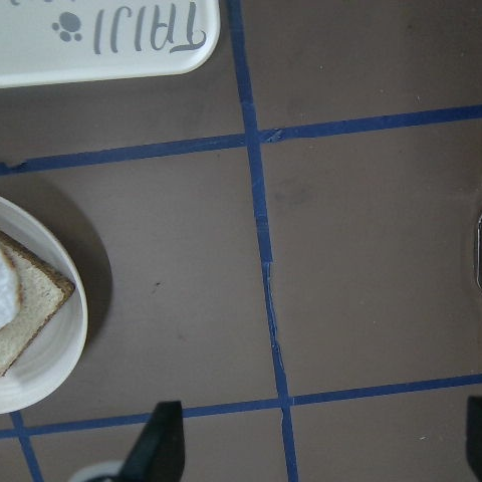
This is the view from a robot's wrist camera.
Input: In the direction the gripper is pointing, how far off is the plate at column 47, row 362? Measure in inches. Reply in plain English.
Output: Moving straight along its axis, the tool tip reaches the level of the plate at column 47, row 362 after 9.2 inches.
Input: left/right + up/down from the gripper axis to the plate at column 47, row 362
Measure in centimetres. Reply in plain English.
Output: Aligning the claw with the plate at column 47, row 362 in the end effector's frame takes 21.9 centimetres to the left and 7.3 centimetres down.
